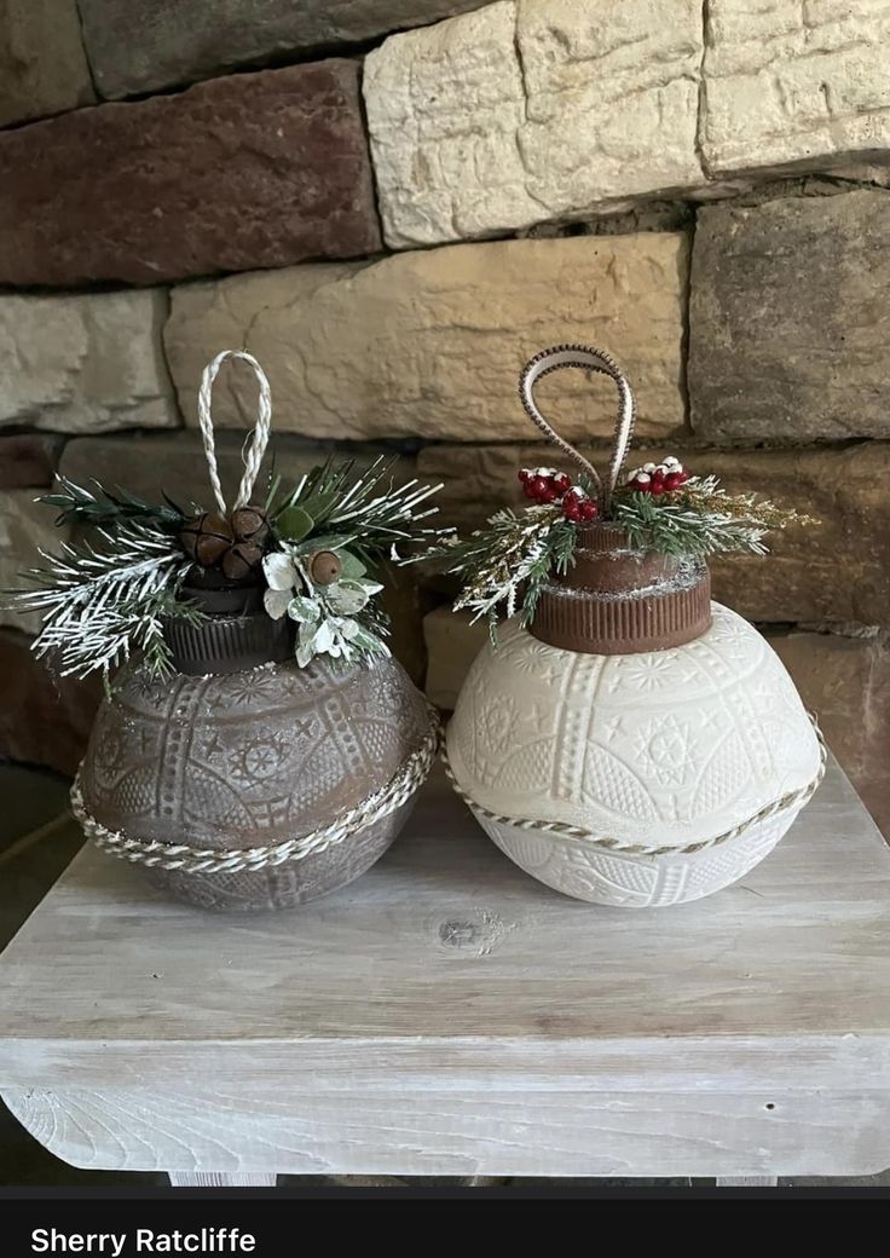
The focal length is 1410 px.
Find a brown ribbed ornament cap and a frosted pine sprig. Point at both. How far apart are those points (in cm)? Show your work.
Brown ribbed ornament cap: at (623, 599), depth ≈ 54.5 cm
Frosted pine sprig: at (700, 521), depth ≈ 55.9 cm
Gap across the image ≈ 4.5 cm
Depth gap = 55.9 − 54.5 = 1.4 cm
Total distance = √(gap across the image² + depth gap²) = √(4.5² + 1.4²) = 4.7 cm
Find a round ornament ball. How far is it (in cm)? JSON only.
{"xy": [631, 716], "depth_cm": 52.9}
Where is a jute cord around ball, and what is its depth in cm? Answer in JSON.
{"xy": [641, 848], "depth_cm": 52.7}
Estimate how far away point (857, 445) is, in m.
0.646
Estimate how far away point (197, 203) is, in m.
0.708
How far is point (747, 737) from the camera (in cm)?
53.5
